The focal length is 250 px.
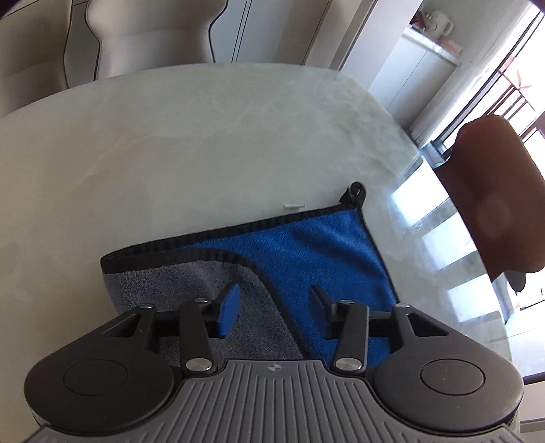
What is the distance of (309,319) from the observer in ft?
0.593

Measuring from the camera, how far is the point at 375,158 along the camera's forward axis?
0.304 metres

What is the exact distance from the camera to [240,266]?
18.3 centimetres

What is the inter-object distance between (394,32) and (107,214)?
1.282m

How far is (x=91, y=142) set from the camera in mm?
205

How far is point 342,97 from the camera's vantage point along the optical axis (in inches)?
14.15

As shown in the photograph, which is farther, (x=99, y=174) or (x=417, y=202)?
(x=417, y=202)

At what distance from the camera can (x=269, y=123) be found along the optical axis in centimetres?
27.8

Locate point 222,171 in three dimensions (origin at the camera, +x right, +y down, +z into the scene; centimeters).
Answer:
(-4.6, -5.2, 22.9)

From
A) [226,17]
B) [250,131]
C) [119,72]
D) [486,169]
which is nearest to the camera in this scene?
[250,131]

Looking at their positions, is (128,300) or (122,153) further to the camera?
(122,153)

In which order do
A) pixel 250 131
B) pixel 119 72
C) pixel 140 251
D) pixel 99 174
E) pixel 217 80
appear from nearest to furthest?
pixel 140 251 < pixel 99 174 < pixel 250 131 < pixel 217 80 < pixel 119 72

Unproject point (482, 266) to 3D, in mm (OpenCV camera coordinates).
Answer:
(307, 56, 280)

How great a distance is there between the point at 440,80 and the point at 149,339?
2259 mm

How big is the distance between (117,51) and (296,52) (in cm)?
87.6

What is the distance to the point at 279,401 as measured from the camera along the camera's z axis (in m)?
0.046

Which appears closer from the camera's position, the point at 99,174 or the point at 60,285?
the point at 60,285

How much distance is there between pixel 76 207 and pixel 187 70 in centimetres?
24.1

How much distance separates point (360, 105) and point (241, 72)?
0.195m

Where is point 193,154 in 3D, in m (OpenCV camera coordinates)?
(-0.076, -0.070, 0.229)

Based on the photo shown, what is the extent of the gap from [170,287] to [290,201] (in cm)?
13.0

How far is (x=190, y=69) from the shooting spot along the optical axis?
0.978ft

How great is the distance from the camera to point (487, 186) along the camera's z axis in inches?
20.33
